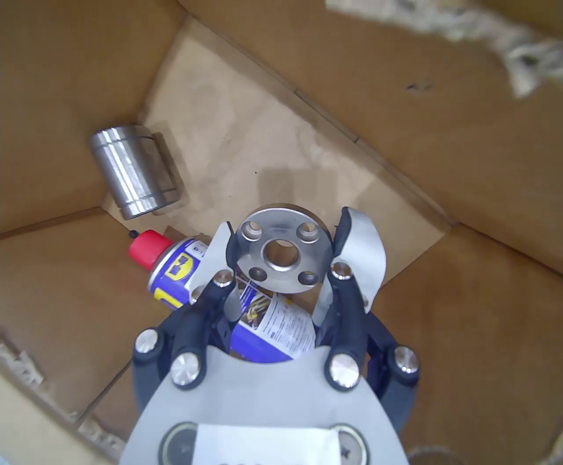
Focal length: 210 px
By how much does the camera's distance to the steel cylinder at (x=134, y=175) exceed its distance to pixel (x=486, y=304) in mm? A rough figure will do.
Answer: 48mm
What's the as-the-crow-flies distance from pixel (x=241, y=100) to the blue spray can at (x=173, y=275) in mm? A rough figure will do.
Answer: 153mm
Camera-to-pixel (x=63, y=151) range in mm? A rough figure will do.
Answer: 159mm
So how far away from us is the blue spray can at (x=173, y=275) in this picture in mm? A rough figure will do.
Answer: 165mm
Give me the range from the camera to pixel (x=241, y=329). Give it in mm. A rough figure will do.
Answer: 166mm
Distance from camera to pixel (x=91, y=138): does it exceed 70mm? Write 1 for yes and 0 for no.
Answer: 1
